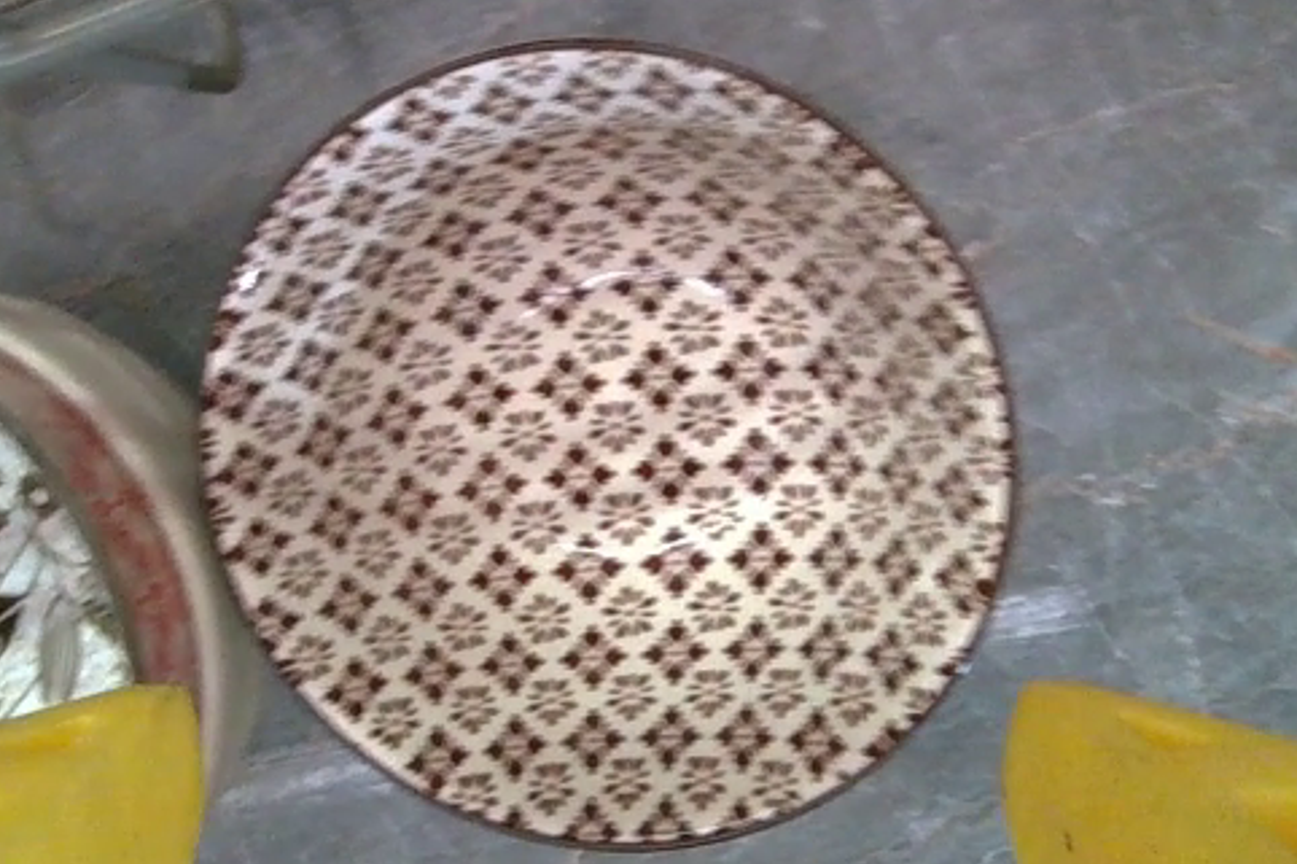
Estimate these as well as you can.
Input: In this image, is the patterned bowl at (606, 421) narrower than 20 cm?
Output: Yep
